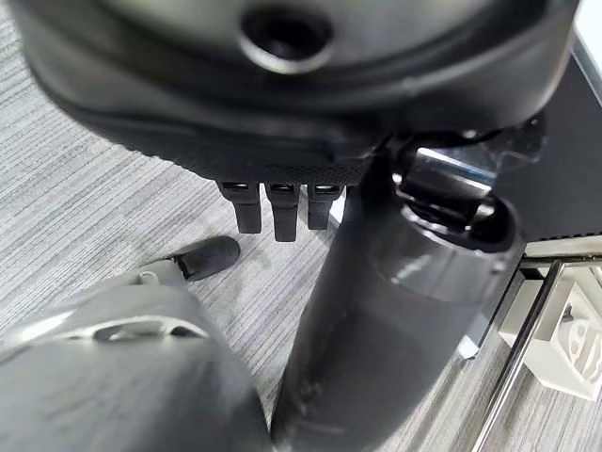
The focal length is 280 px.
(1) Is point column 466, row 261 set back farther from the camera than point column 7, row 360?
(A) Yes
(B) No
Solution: B
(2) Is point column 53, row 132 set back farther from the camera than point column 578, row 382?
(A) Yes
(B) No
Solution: B
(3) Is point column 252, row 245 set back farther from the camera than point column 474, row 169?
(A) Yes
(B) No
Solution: A
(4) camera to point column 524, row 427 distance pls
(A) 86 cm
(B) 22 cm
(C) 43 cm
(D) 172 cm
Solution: A
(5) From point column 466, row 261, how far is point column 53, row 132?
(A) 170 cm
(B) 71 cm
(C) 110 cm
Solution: B
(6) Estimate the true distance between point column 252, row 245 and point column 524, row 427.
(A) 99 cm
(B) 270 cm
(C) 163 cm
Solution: A
